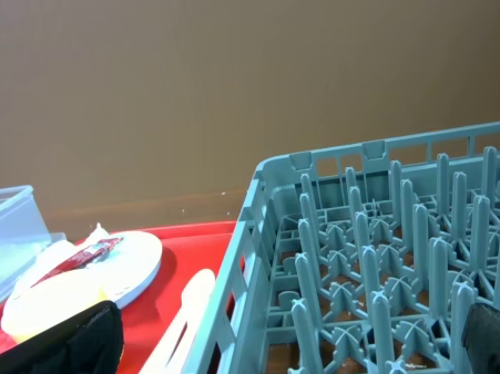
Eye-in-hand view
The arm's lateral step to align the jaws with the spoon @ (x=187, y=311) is 11 cm to the left.
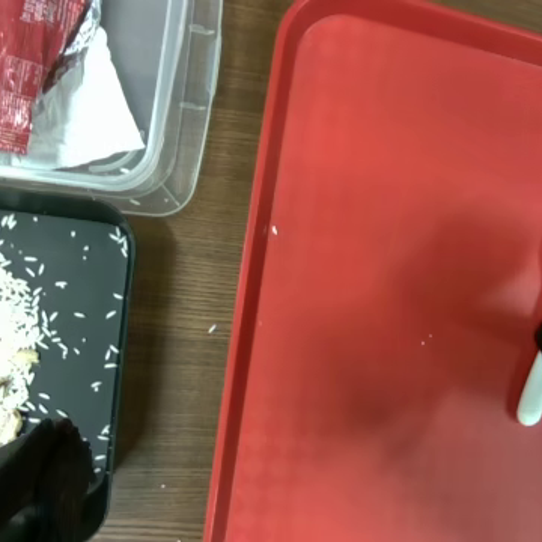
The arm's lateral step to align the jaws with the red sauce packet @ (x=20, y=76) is 16 cm to the left.
